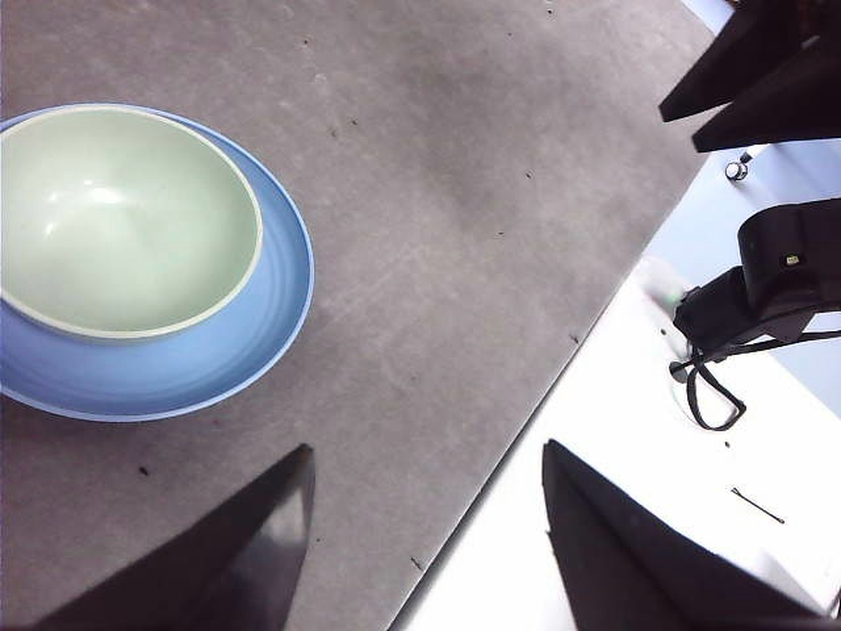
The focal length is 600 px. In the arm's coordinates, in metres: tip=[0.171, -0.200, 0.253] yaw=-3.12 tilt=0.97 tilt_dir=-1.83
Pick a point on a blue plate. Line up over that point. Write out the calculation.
Blue plate: pixel (171, 375)
Spot straight below the gripper: (267, 599)
Gap right in the image ≈ -0.066 m
Gap up in the image ≈ 0.094 m
Image right, in the arm's axes = (cos(yaw), sin(yaw)) = (cos(-3.12), sin(-3.12)) = (-1.000, -0.022)
Image up, in the arm's axes = (-sin(yaw), cos(yaw)) = (0.022, -1.000)
Move = gap right · image right + gap up · image up = -0.066 · (-1.000, -0.022) + 0.094 · (0.022, -1.000) = (0.068, -0.093) m
New position = tip + move = (0.171, -0.200) + (0.068, -0.093) = (0.239, -0.293) m
Length of the move = √(0.068² + (-0.093)²) = 0.115 m
Lined up before the move (within 0.02 m)? 0.115 ≥ 0.02, so no
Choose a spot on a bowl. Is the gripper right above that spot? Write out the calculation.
Bowl: pixel (133, 224)
Spot straight below the gripper: (267, 599)
Gap right in the image ≈ -0.103 m
Gap up in the image ≈ 0.180 m
Image right, in the arm's axes = (cos(yaw), sin(yaw)) = (cos(-3.12), sin(-3.12)) = (-1.000, -0.022)
Image up, in the arm's axes = (-sin(yaw), cos(yaw)) = (0.022, -1.000)
Move = gap right · image right + gap up · image up = -0.103 · (-1.000, -0.022) + 0.180 · (0.022, -1.000) = (0.107, -0.178) m
New position = tip + move = (0.171, -0.200) + (0.107, -0.178) = (0.278, -0.378) m
Length of the move = √(0.107² + (-0.178)²) = 0.208 m
Lined up (within 0.02 m)? 0.208 ≥ 0.02, so no
